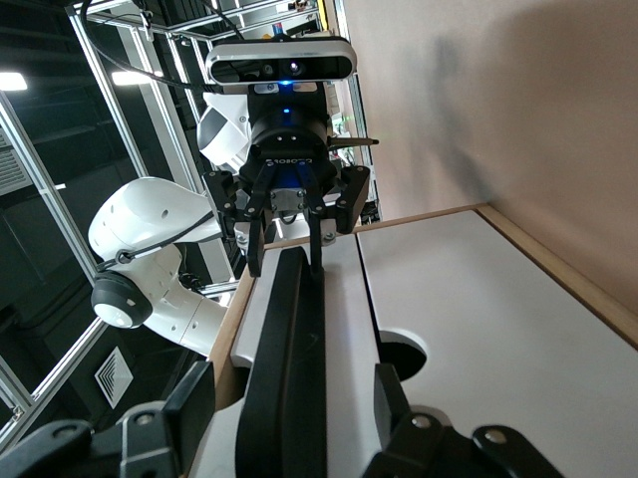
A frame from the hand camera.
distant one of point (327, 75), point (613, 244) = Point (327, 75).
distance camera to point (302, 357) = 7.1 inches.
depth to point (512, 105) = 9.7 inches.
